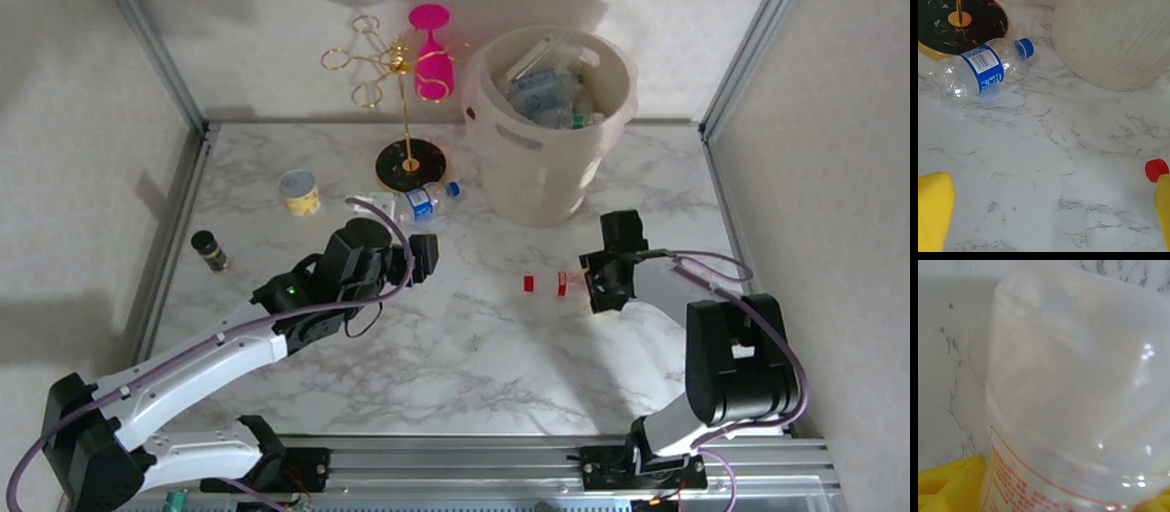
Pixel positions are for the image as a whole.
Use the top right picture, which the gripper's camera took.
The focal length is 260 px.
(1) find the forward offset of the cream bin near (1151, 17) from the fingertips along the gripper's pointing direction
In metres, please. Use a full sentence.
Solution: Only counting the approach direction, the cream bin near (1151, 17) is forward of the fingertip plane by 0.244 metres.
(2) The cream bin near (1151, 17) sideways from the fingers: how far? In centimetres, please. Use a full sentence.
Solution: Seen from the wrist camera, the cream bin near (1151, 17) is offset from the fingertips by 11.1 centimetres right.
